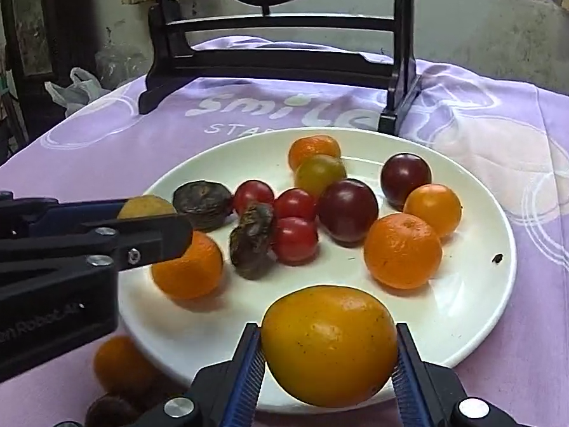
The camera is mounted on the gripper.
**If I put my fingers on the left side of the dark wrinkled fruit seen at (207,202), from the camera's view, are they between the dark wrinkled fruit seen at (207,202) and the red tomato seen at (295,236)?**
no

**In standard pixel coordinates, does the dark wrinkled fruit seen at (207,202) have a larger x-coordinate than the larger yellow-orange fruit seen at (327,337)?**
no

**With +z pointing forward from the camera, does the larger yellow-orange fruit seen at (327,337) have the greater z coordinate compared with the red tomato seen at (295,236)?**
no

**Does moving the white oval plate seen at (451,314) to the image centre require increasing its x-coordinate?**
no

**Would the NumPy slice img[:, :img.shape[1] // 2] include the part of the white oval plate seen at (451,314)?**
no

